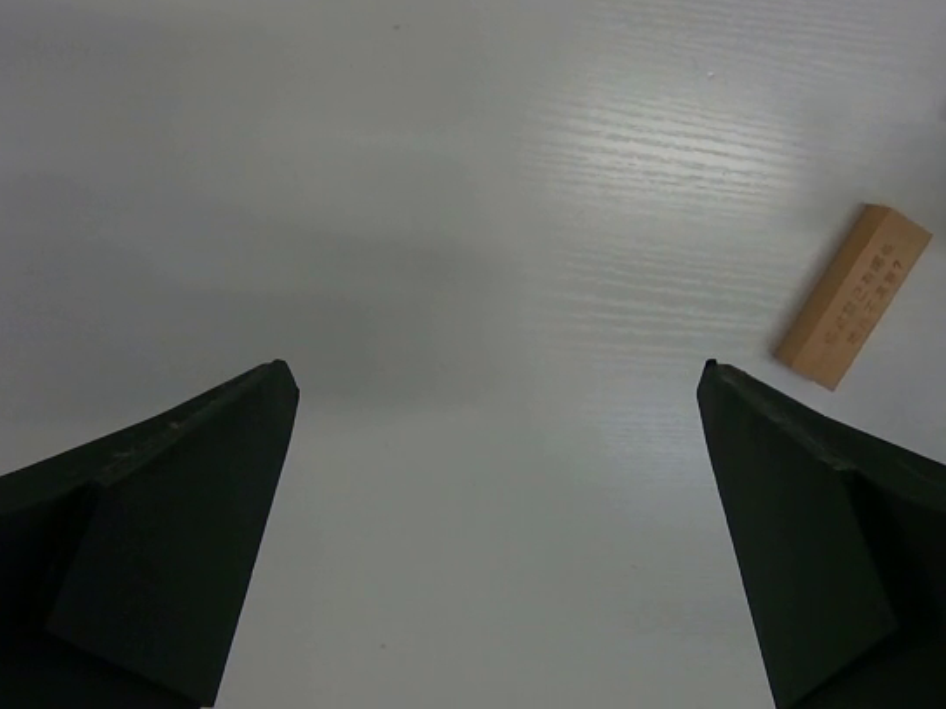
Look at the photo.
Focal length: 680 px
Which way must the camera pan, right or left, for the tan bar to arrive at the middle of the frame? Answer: right
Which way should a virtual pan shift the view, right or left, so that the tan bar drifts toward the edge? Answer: left
